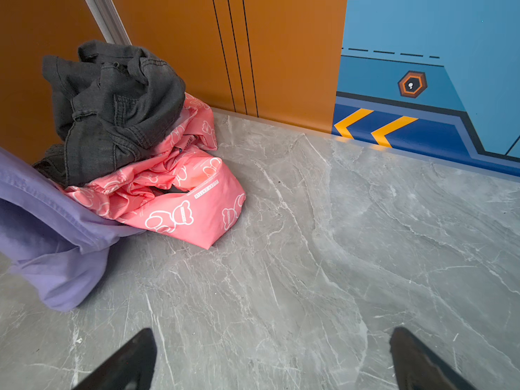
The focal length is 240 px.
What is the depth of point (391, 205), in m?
0.406
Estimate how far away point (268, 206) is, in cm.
42.5
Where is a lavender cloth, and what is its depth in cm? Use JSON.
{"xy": [56, 241], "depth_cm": 30.8}
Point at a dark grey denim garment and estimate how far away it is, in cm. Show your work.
Location: (120, 91)
Edges: (105, 175), (116, 45)
Apparent size = sqrt((116 - 105)**2 + (175 - 45)**2) = 130 px
Real size ~ 19.2 cm
Depth = focal length * real size / apparent size = 240 * 19.2 / 130 = 35.4 cm
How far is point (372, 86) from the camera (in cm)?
46.2
